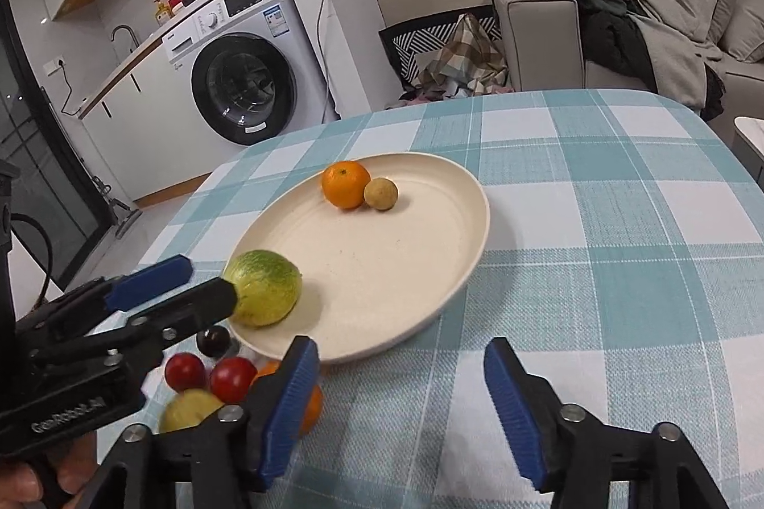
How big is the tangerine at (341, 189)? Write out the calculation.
Physical size ≈ 3.9 cm
Edge pixels: (336, 206), (351, 161)
Apparent size = √((351 - 336)² + (206 - 161)²) = 47 px
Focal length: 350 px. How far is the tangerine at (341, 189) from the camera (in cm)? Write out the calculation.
Depth = focal length × physical size / apparent size = 350 × 3.9 / 47 = 29.0 cm
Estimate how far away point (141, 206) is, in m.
1.910
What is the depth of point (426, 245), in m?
0.234
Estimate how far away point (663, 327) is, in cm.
14.6
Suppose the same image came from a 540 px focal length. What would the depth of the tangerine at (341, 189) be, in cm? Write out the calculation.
Depth = focal length × physical size / apparent size = 540 × 3.9 / 47 = 44.8 cm
